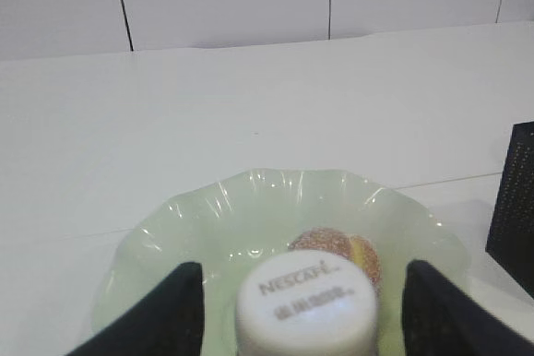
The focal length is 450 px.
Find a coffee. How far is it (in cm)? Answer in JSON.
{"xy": [306, 328], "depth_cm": 9.0}
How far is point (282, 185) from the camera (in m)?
0.360
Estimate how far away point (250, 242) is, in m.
0.349
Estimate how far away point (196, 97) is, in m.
0.673
